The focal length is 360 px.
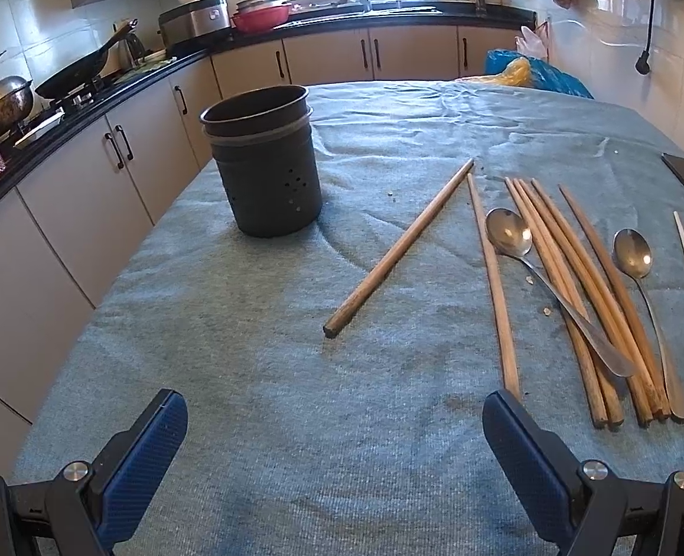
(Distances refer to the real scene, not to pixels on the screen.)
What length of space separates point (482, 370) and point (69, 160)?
1.053 m

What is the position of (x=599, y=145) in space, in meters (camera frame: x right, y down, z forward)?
(0.338, -0.176, 0.365)

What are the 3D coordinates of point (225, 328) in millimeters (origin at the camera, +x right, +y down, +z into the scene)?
(-72, 31, 217)

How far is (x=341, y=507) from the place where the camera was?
13.3cm

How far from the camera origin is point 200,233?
0.297m

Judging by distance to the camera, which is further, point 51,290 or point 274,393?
point 51,290

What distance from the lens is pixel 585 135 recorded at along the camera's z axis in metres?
0.384

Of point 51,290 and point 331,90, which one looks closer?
point 331,90

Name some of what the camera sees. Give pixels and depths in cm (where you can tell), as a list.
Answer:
- dark perforated utensil holder (263, 161): 23.6 cm
- kitchen counter (14, 153)
- blue-cloth table (339, 484): 14.2 cm

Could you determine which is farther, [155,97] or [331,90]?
[155,97]

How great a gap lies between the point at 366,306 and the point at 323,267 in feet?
0.154

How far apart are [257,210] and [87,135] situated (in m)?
0.919

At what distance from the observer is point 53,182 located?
0.695 m

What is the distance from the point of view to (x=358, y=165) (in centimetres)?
35.3

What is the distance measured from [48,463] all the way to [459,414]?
0.245m

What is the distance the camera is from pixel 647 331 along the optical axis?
175 mm

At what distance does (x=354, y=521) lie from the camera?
128mm

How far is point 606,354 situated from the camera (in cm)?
15.6
